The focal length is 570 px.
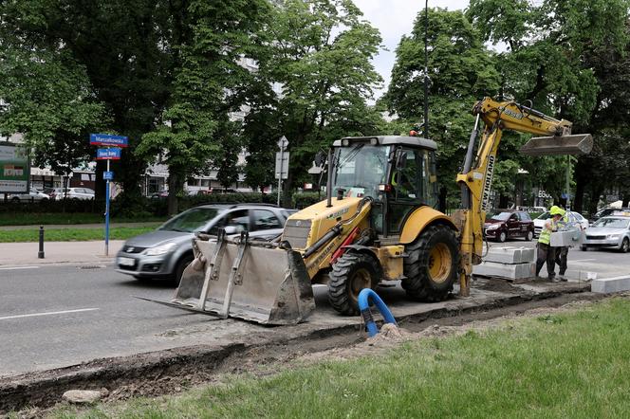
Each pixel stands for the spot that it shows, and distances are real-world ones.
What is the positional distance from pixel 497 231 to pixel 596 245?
4581mm

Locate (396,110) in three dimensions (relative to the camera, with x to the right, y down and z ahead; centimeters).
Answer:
(519, -635, 3659)

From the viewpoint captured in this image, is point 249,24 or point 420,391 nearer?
point 420,391

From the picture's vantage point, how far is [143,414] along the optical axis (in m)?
4.32

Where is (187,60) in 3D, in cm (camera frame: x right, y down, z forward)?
(-608, -712, 2725)

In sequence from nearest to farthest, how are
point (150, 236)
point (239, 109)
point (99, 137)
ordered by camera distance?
point (150, 236) < point (99, 137) < point (239, 109)

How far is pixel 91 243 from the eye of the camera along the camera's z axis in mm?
20594

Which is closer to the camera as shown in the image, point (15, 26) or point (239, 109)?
point (15, 26)

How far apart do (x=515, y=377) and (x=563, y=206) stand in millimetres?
48298

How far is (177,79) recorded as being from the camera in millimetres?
27172

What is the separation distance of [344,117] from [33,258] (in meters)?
18.2

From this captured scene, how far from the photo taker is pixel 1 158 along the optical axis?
2977 centimetres

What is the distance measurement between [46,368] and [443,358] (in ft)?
13.4

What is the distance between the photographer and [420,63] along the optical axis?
34.8m

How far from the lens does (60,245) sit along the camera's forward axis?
19.3 metres

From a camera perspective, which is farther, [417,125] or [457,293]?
[417,125]

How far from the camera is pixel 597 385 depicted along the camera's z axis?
507 centimetres

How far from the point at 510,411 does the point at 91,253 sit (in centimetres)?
1561

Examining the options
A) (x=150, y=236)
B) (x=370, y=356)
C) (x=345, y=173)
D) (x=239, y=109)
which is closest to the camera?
(x=370, y=356)

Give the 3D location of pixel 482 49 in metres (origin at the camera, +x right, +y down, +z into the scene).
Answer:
(10.34, -9.87, 35.28)

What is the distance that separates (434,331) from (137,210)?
26068mm

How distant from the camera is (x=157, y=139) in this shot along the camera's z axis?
84.9 feet

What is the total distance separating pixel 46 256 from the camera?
16.5 m
